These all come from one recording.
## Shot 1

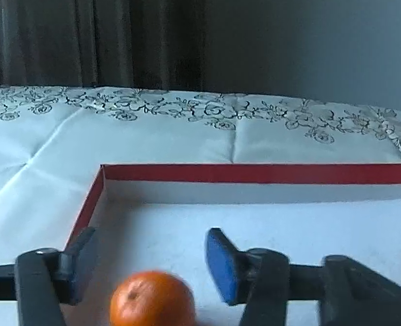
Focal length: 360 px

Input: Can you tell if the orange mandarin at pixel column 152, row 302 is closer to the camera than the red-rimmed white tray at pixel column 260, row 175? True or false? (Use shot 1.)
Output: True.
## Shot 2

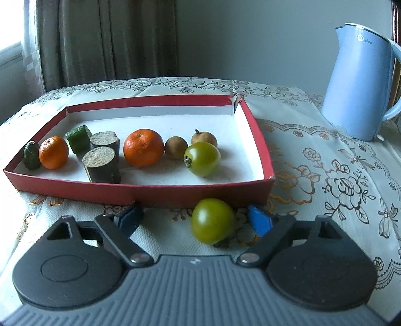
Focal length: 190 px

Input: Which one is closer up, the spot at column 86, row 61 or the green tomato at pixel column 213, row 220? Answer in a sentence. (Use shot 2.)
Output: The nearer one is the green tomato at pixel column 213, row 220.
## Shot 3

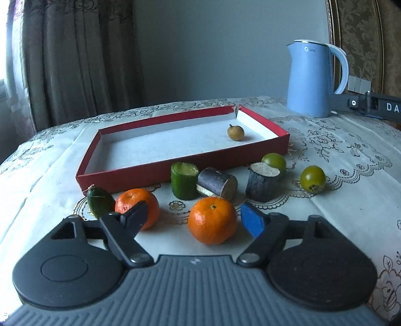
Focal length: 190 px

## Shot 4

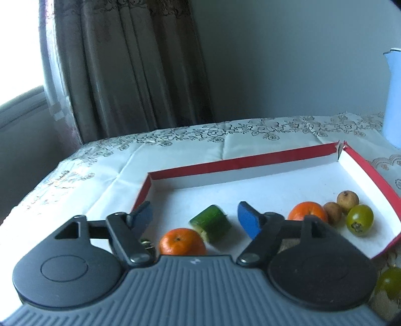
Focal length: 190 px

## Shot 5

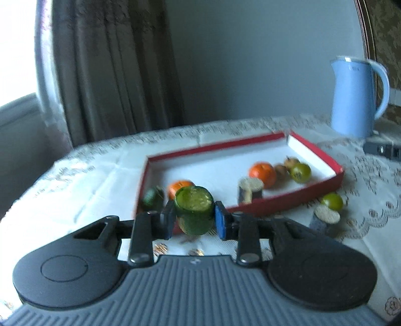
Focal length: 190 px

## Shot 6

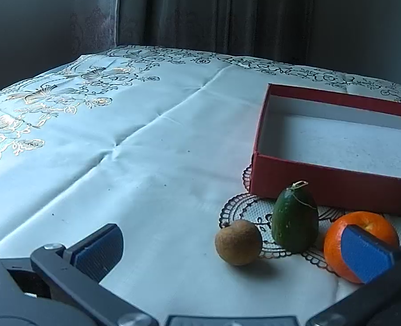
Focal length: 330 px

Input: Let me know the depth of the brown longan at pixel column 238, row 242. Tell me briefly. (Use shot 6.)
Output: Roughly 17.8 cm from the viewpoint.
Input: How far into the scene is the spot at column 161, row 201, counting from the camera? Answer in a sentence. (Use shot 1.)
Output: The camera is 28.8 cm from the spot at column 161, row 201.
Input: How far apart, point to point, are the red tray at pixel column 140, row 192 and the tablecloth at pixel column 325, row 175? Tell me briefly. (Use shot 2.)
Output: Just about 20.9 cm.
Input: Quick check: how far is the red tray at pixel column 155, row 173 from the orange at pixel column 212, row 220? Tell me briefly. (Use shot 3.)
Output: approx 10.4 cm
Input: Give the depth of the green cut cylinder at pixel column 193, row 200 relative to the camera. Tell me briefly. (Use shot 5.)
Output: Looks like 13.9 cm.
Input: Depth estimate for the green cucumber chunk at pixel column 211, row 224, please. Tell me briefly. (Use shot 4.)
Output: Looks like 17.3 cm.
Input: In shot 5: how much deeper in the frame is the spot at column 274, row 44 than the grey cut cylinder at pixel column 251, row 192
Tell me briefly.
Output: Approximately 64.3 cm.
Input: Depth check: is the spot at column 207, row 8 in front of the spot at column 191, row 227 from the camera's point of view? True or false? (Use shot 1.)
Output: False.
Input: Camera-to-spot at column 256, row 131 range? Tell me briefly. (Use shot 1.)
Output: 41.0 cm.
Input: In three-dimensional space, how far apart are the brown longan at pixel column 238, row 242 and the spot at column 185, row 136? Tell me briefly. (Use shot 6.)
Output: roughly 16.4 cm
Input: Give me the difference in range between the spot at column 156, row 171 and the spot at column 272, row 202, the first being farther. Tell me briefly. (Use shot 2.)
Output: Around 3.0 cm, I think.
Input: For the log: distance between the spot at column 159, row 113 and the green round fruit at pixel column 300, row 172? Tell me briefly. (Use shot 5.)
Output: Best guess: 105.3 cm.
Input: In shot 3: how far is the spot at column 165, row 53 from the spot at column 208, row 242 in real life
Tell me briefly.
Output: Looks like 122.4 cm.
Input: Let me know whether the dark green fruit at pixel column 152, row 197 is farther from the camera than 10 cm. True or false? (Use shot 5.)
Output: True.
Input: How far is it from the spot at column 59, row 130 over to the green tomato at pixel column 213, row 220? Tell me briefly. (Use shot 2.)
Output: Around 30.4 cm.
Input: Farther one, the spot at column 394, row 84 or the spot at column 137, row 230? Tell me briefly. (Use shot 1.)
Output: The farther one is the spot at column 394, row 84.
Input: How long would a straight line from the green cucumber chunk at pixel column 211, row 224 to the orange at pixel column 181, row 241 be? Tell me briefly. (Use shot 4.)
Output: Approximately 3.6 cm.
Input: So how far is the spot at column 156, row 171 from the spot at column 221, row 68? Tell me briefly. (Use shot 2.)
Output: It comes to 99.9 cm.
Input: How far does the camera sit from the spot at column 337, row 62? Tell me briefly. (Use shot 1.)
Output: The depth is 100.6 cm.
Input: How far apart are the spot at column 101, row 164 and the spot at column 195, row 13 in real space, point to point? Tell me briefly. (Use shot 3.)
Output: Roughly 110.9 cm in a straight line.
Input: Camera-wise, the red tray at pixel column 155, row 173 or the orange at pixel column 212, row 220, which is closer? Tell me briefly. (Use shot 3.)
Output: The orange is closer.
